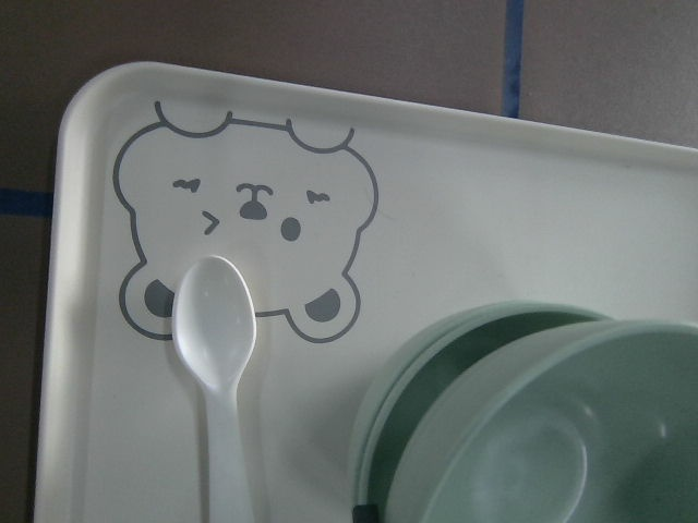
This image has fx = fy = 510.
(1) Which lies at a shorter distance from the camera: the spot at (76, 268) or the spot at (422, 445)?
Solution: the spot at (422, 445)
